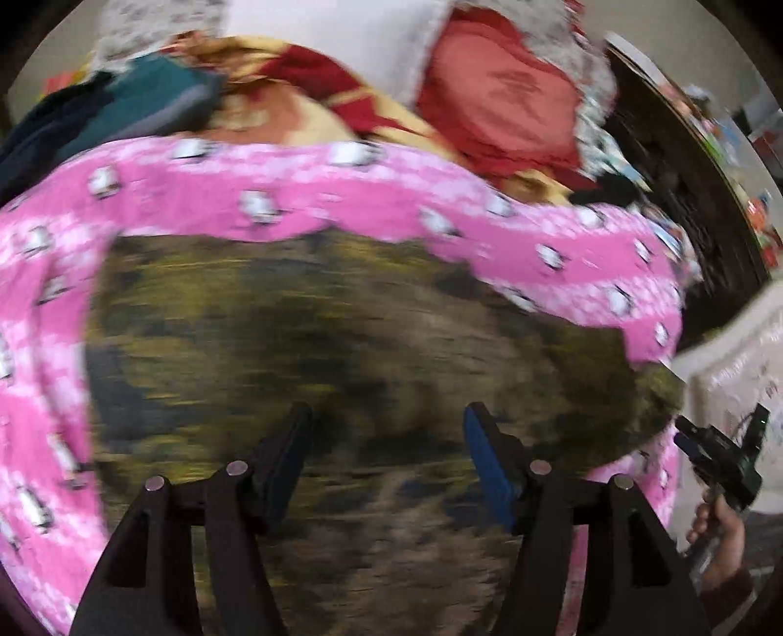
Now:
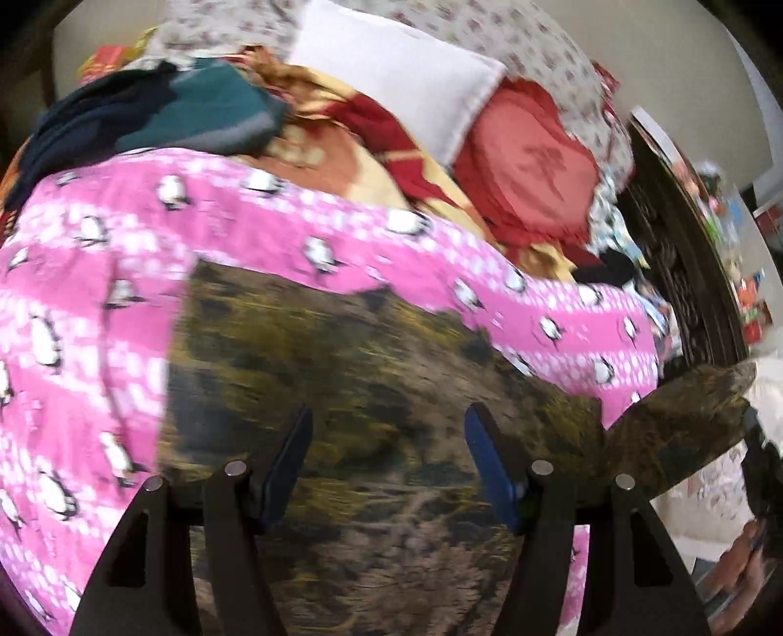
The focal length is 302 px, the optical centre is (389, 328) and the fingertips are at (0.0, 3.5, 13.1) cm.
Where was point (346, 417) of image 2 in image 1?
[273, 380]
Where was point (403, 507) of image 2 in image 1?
[372, 493]
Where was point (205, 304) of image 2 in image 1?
[121, 277]
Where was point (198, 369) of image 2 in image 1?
[110, 346]
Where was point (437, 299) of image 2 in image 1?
[398, 230]
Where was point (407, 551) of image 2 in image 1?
[395, 545]
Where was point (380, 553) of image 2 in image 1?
[358, 549]
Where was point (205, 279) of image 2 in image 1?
[123, 252]
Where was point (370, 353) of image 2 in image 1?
[303, 296]
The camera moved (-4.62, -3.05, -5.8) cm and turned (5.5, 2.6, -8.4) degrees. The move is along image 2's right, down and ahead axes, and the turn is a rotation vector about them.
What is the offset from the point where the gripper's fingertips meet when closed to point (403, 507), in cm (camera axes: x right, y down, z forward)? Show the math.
In image 1: (372, 493)
Lens distortion: too large to triangulate
Depth by eye ≈ 21.7 cm
Right of the camera ≈ 1.2 cm
Down from the camera ≈ 14.8 cm
Offset = (right, down, depth) − fingertips = (1.2, 14.8, 21.7) − (0.0, 3.5, 13.1) = (1.2, 11.3, 8.6) cm
If I closed now, would that point be between the fingertips? no
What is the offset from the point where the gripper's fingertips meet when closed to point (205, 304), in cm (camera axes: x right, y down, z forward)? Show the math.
In image 1: (121, 277)
Lens distortion: too large to triangulate
Depth by eye ≈ 19.8 cm
Right of the camera ≈ -14.0 cm
Down from the camera ≈ -1.8 cm
Offset = (right, down, depth) − fingertips = (-14.0, -1.8, 19.8) − (0.0, 3.5, 13.1) = (-14.0, -5.3, 6.7) cm
If I closed now, would that point be between the fingertips? no
